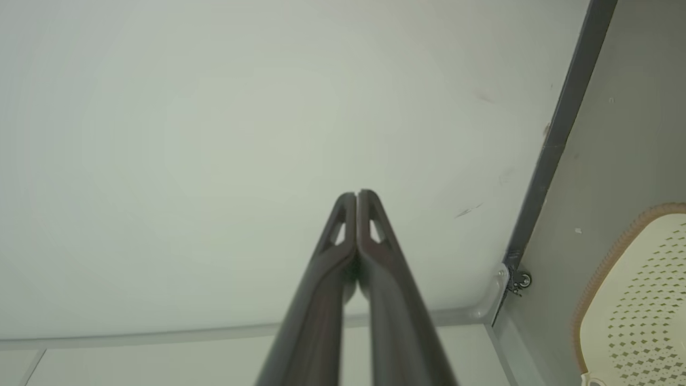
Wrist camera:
> How far is the point at <150, 45> away from the point at <183, 309> (cm)?
around 62.3 cm
> Say the depth of the point at <150, 45>. (in cm)
around 47.6 cm
> The point at <549, 195> is how far from the camera (cm)?
around 69.0 cm
